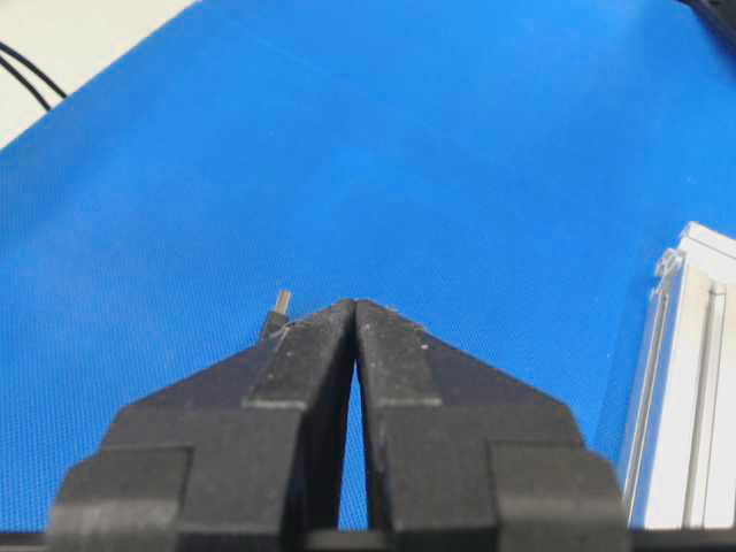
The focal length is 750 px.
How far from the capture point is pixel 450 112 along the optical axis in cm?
35.6

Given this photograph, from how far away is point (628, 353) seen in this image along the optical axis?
28.6 cm

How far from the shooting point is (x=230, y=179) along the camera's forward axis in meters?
0.308

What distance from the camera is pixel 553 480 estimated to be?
6.9 cm

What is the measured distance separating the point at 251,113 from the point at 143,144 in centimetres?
5.1

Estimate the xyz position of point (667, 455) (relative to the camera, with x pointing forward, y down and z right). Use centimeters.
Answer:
(23.8, 5.4, 9.7)

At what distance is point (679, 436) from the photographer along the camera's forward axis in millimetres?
244

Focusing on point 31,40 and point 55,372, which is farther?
point 31,40

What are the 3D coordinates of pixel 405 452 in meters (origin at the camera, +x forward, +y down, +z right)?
(0.074, 0.016, 0.004)

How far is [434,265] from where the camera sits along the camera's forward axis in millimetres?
299

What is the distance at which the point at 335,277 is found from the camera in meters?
0.287

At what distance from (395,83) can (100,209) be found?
0.509 feet

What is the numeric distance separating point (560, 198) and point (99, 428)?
215mm

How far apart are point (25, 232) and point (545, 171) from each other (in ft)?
0.721

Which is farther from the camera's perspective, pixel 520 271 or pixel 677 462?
pixel 520 271

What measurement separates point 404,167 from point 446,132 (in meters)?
0.033

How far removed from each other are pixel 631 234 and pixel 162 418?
0.285m

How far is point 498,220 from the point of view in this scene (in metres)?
0.320

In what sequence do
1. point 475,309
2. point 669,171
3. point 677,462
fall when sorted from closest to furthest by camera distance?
point 677,462, point 475,309, point 669,171

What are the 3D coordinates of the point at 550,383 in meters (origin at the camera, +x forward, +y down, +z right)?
(0.274, 0.036, 0.069)

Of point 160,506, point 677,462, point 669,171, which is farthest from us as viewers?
point 669,171

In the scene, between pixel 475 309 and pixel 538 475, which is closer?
pixel 538 475

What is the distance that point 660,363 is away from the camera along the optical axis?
266mm
